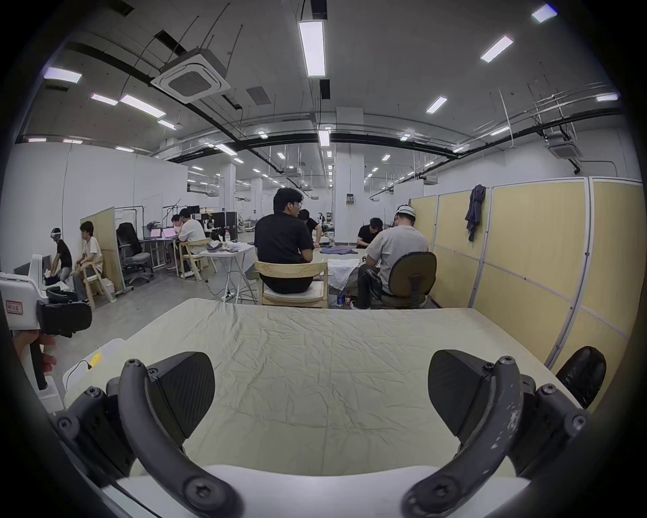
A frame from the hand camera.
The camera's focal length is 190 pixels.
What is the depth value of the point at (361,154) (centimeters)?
Close to 605.9 centimeters.
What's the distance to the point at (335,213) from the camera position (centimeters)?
Estimated at 654.1 centimeters.
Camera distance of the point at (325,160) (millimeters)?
That's 6974 millimeters.
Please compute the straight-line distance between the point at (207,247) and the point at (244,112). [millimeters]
roughly 6988 millimeters
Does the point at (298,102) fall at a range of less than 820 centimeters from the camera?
Yes
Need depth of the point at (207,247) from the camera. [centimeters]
Its depth is about 160.8 centimeters.
